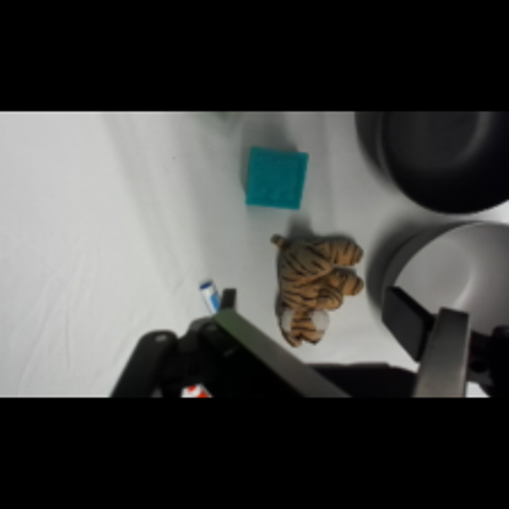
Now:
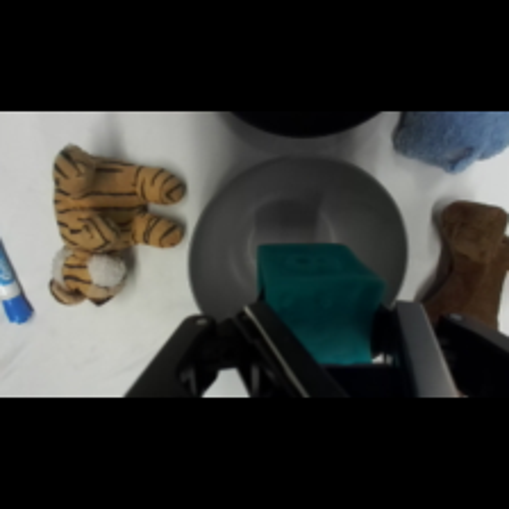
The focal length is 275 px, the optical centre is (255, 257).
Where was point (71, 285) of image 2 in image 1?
[296, 332]
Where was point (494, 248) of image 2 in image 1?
out of view
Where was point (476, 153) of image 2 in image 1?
out of view
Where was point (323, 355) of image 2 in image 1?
out of view
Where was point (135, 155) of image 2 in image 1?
[318, 232]
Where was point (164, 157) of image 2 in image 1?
[340, 230]
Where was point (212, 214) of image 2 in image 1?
[397, 270]
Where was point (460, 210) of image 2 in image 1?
out of view
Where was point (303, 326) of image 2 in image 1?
out of view
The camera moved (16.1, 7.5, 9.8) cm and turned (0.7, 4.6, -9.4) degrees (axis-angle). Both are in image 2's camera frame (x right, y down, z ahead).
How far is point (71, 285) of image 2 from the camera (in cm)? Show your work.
Match in image 1: (296, 332)
Lens distortion: small
Without the rotation = (296, 332) rotated by (-0.7, -4.6, 9.4) degrees = (261, 339)
Parallax in x = 261 - 71 = 190 px
Pixels from centre = 261 - 255 = 6 px
Depth = (focal length * move right - pixels from centre * move ahead) / parallax = (275 * 16.1 - 6 * 9.8) / 190 = (4427.5 - 58.8) / 190 = 4368.7 / 190 = 23.0 cm
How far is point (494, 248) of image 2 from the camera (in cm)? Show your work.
Match in image 1: out of view, so can't triangulate
Estimated depth ~ 23.4 cm
